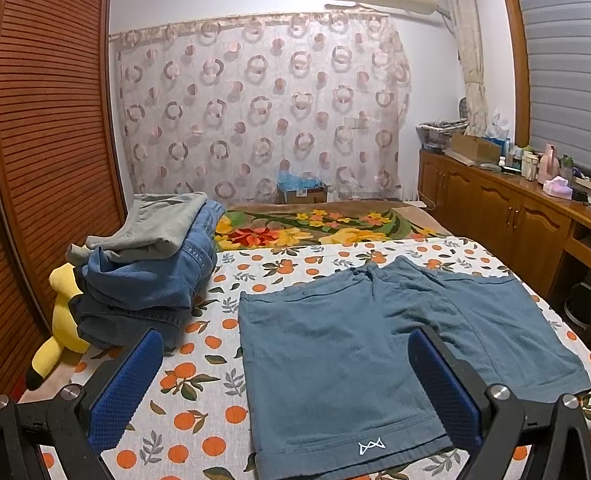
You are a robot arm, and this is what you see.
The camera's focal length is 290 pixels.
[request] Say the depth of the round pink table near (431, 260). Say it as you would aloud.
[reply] No round pink table in this image.
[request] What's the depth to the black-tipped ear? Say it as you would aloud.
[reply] Forty-four centimetres.
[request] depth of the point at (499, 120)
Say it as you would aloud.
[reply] One hundred sixty-nine centimetres.
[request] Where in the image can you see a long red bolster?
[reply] Not found.
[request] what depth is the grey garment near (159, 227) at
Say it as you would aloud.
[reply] Thirty centimetres.
